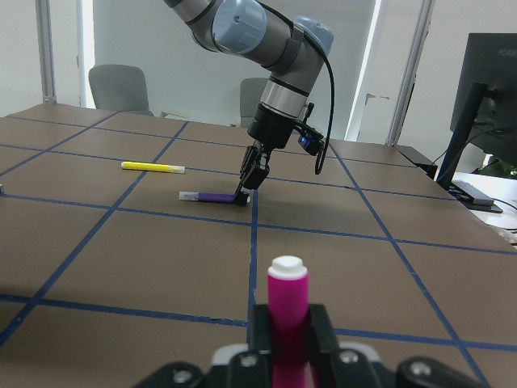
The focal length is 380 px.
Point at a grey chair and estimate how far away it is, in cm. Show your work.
Pixel: (116, 89)
Opposite edges: (89, 85), (146, 90)
Span in the image = sqrt((146 - 89)^2 + (90 - 85)^2) = 57 px
Real span: about 28.3 cm
Depth = focal length * real span / span in the image = 380 * 28.3 / 57 = 188.7 cm
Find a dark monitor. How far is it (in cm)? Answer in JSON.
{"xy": [493, 80], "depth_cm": 104.2}
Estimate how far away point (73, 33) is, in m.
1.97
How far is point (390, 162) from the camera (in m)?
1.12
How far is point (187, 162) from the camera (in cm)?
89.4
